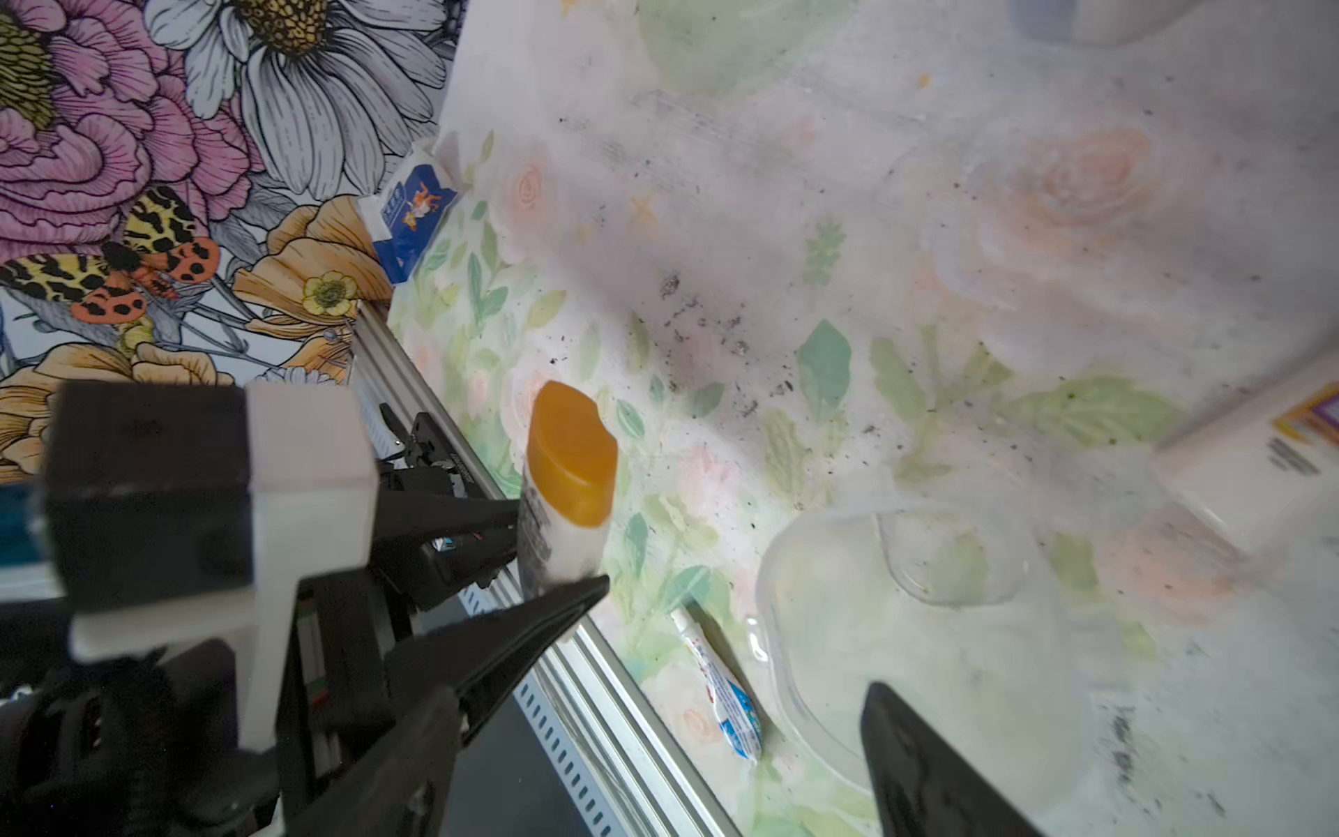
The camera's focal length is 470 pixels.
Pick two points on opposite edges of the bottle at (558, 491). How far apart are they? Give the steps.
True span ≈ 3.3 cm
Edges: (522, 487), (613, 498)
Apparent span = √((613 − 522)² + (498 − 487)²) = 92 px
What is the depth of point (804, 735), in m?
0.293
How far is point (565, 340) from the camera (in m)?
0.398
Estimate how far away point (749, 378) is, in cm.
30.0
